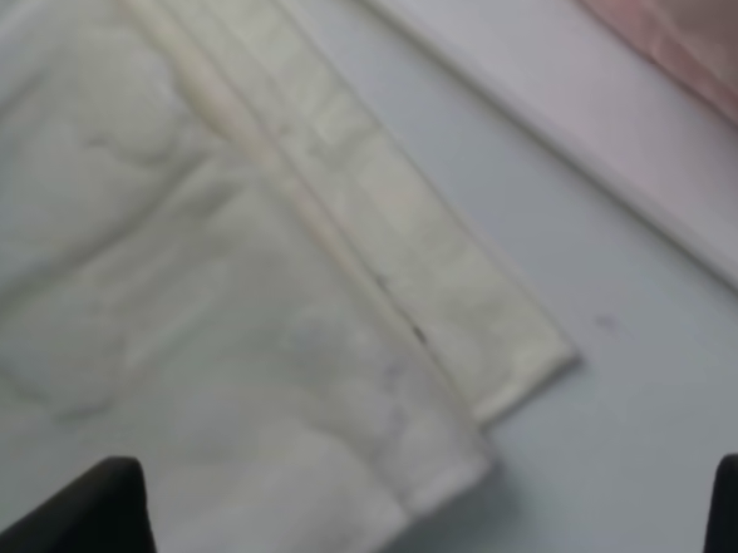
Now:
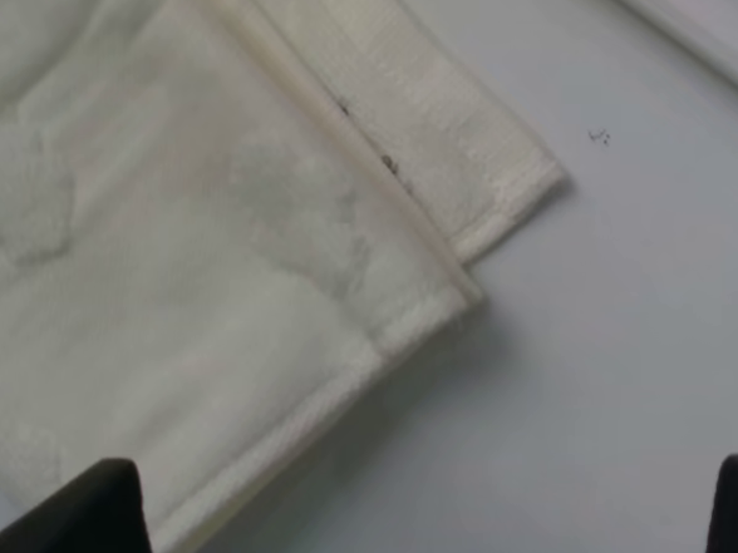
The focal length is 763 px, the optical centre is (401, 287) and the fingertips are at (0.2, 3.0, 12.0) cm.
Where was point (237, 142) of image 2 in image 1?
[291, 314]
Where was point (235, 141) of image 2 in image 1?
[289, 313]
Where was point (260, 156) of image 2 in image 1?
[312, 328]
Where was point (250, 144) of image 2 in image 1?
[302, 317]
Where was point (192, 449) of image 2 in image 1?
out of view
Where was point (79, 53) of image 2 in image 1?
[152, 226]
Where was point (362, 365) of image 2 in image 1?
[389, 526]
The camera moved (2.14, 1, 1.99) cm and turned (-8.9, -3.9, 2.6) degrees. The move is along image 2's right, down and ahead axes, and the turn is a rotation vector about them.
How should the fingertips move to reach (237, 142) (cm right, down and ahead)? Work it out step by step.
In image 1: (291, 314)
Lens distortion: small
Without the rotation = (291, 314) rotated by (8.9, 3.9, -2.6) degrees = (342, 199)
Disparity in x = 342 - 237 = 105 px
Pixels from centre = 342 - 401 = -59 px
Depth = (focal length * move right - pixels from centre * move ahead) / disparity = (763 * 2.14 - (-59) * 1.99) / 105 = (1632.82 - (-117.41)) / 105 = 1750.23 / 105 = 16.7 cm
Right of the camera = (x - centre x) * depth / focal length = (237 - 401) * 16.7 / 763 = -3.6 cm
Down from the camera = (y - centre y) * depth / focal length = (142 - 287) * 16.7 / 763 = -3.2 cm
Offset = (right, down, depth) - fingertips = (-3.6, -3.2, 16.7) - (0.2, 3.0, 12.0) = (-3.8, -6.2, 4.7) cm
Between the fingers? no
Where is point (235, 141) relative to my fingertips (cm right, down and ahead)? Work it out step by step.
In image 1: (289, 313)
Lens distortion: small
Without the rotation = (289, 313) rotated by (8.9, 3.9, -2.6) degrees = (340, 198)
Disparity in x = 340 - 235 = 105 px
Pixels from centre = 340 - 401 = -61 px
Depth = (focal length * move right - pixels from centre * move ahead) / disparity = (763 * 2.14 - (-61) * 1.99) / 105 = (1632.82 - (-121.39)) / 105 = 1754.21 / 105 = 16.7 cm
Right of the camera = (x - centre x) * depth / focal length = (235 - 401) * 16.7 / 763 = -3.6 cm
Down from the camera = (y - centre y) * depth / focal length = (141 - 287) * 16.7 / 763 = -3.2 cm
Offset = (right, down, depth) - fingertips = (-3.6, -3.2, 16.7) - (0.2, 3.0, 12.0) = (-3.8, -6.2, 4.7) cm
Between the fingers? no
